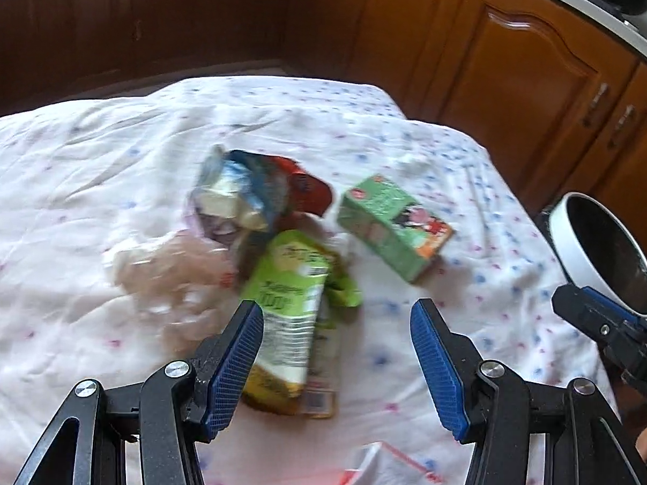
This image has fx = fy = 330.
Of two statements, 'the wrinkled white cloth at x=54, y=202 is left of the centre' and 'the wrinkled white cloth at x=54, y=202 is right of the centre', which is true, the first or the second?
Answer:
The first.
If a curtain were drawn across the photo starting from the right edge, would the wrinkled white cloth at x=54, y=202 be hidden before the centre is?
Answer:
No.
